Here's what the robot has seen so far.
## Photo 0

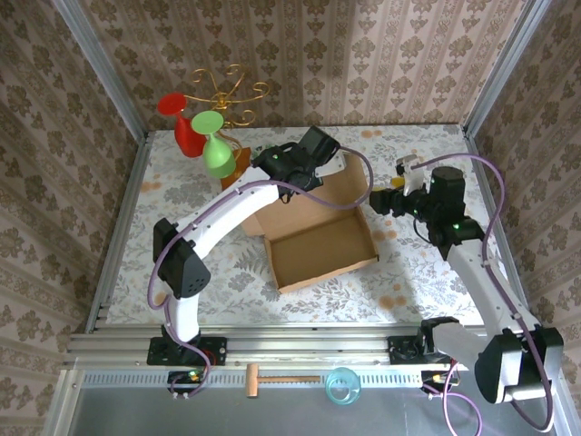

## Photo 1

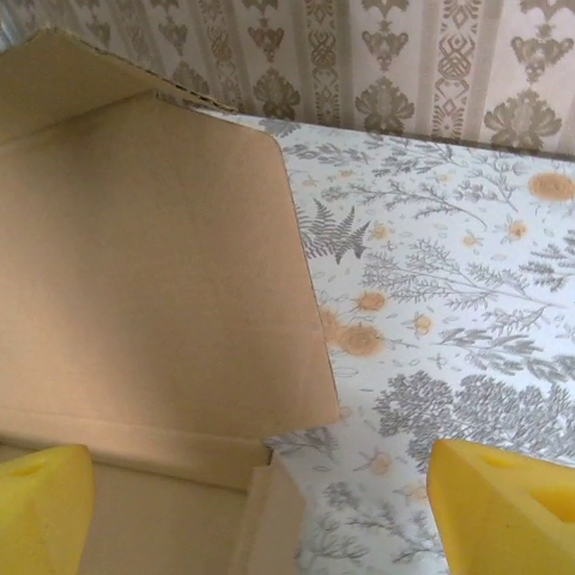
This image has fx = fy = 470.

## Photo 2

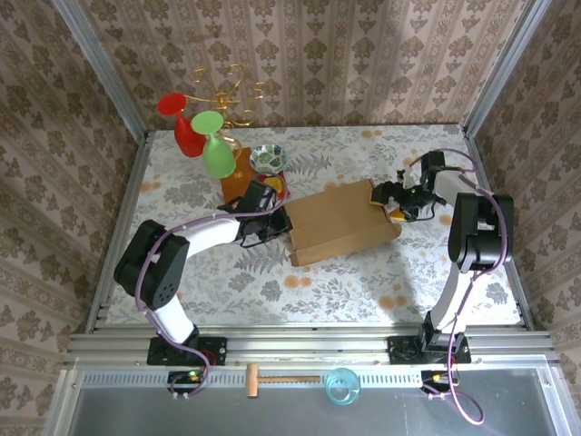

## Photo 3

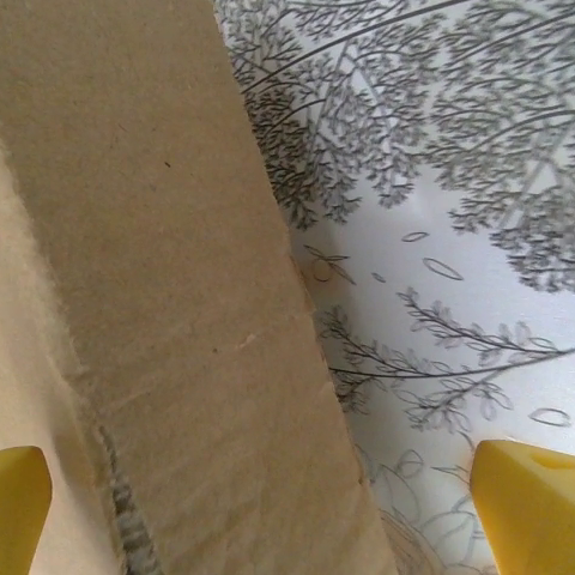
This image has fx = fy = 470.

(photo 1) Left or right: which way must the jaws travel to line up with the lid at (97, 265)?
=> Left
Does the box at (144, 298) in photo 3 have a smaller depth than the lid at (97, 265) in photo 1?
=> Yes
